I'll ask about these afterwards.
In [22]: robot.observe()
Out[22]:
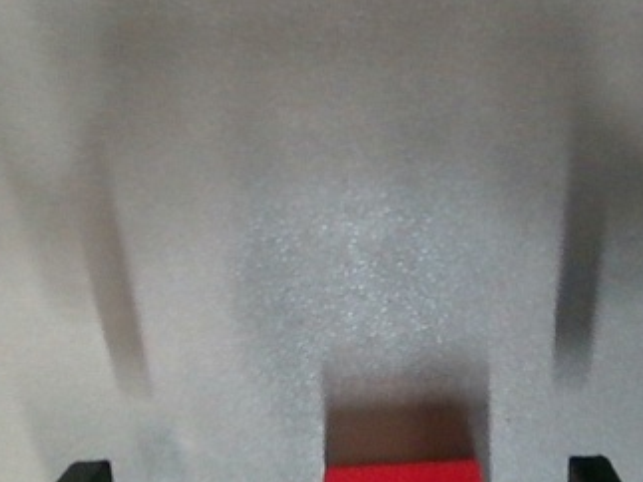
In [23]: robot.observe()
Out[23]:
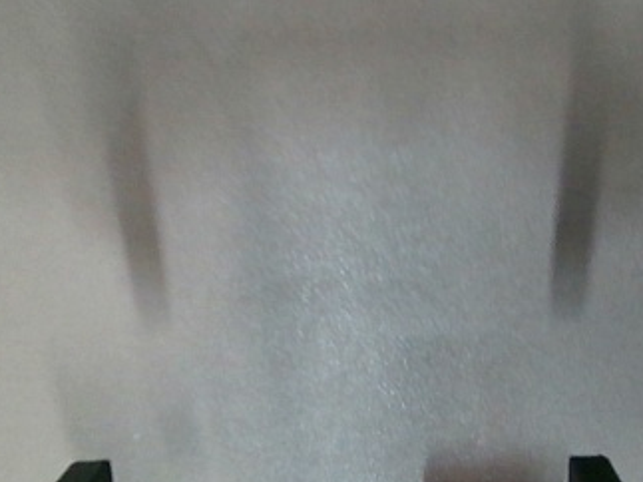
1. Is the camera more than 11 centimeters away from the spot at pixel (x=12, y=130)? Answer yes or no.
Yes
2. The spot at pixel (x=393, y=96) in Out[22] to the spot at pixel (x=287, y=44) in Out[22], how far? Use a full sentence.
The estimated distance from the spot at pixel (x=287, y=44) in Out[22] to the spot at pixel (x=393, y=96) in Out[22] is 2.1 centimeters.
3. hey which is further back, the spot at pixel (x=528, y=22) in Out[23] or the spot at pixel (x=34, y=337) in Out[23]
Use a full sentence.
Between the spot at pixel (x=528, y=22) in Out[23] and the spot at pixel (x=34, y=337) in Out[23], the more distant from the lens is the spot at pixel (x=34, y=337) in Out[23].
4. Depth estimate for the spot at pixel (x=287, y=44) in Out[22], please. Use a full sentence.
The camera sees the spot at pixel (x=287, y=44) in Out[22] at a depth of 13.4 centimeters.
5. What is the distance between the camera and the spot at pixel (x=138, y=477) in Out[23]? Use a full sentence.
The estimated depth of the spot at pixel (x=138, y=477) in Out[23] from the camera is 20.4 centimeters.
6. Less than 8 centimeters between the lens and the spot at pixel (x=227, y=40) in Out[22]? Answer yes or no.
No
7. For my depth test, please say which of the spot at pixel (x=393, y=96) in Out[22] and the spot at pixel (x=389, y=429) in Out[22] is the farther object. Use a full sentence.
Between the spot at pixel (x=393, y=96) in Out[22] and the spot at pixel (x=389, y=429) in Out[22], the object deeper in the scene is the spot at pixel (x=389, y=429) in Out[22].
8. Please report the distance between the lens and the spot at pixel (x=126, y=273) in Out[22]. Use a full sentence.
The estimated depth of the spot at pixel (x=126, y=273) in Out[22] from the camera is 15.8 centimeters.
